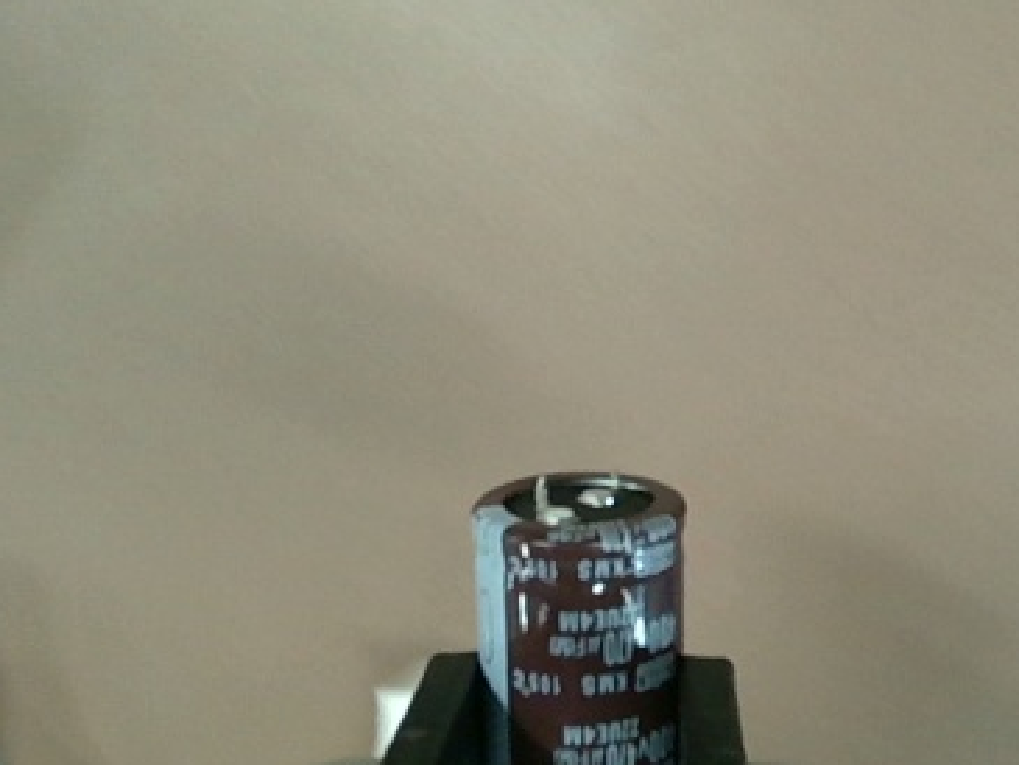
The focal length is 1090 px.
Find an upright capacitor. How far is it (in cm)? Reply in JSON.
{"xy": [579, 657], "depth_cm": 14.3}
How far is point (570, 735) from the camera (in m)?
0.146
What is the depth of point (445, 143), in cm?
29.5
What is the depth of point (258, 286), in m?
0.306
